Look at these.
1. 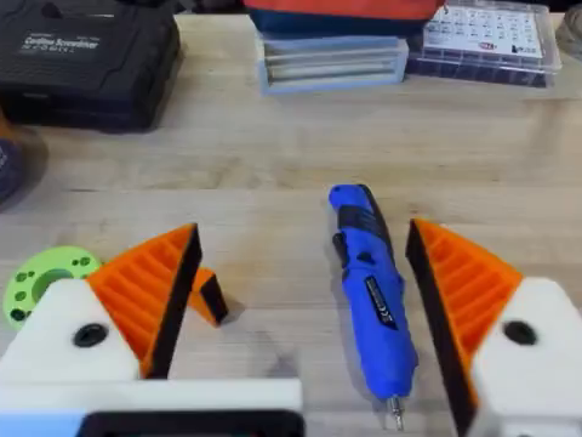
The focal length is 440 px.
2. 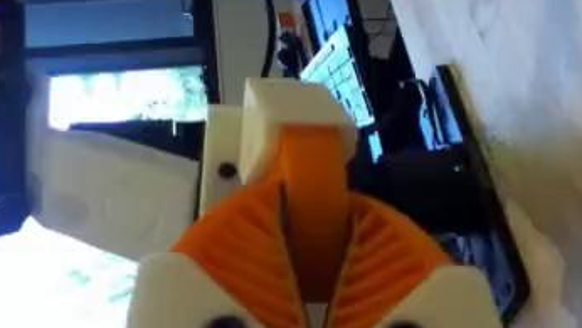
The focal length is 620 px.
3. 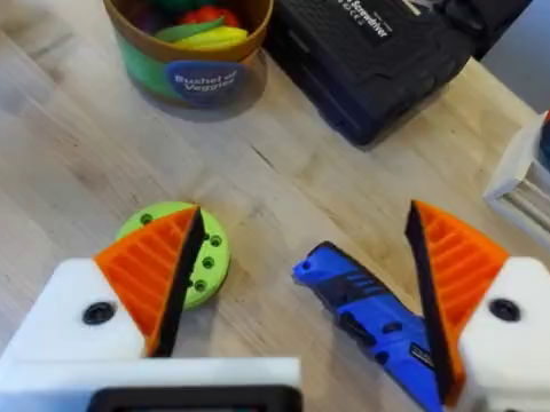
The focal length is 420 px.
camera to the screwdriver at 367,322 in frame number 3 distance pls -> The screwdriver at 367,322 in frame number 3 sits about 0.332 m away.
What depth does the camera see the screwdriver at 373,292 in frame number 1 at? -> Close to 0.380 m.
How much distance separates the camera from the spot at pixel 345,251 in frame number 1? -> I'd estimate 0.413 m.
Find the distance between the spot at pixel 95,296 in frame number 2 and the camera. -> Close to 2.487 m.
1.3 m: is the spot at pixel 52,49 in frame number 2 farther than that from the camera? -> Yes.
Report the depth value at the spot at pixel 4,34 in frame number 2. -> Maybe 0.301 m.
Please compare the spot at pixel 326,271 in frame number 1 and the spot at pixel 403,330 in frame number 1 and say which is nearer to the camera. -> Looks like the spot at pixel 403,330 in frame number 1.
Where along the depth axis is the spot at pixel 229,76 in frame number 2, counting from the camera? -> Estimated at 3.017 m.
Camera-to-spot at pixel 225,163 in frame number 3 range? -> Roughly 0.397 m.
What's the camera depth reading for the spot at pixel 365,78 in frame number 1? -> Estimated at 0.561 m.
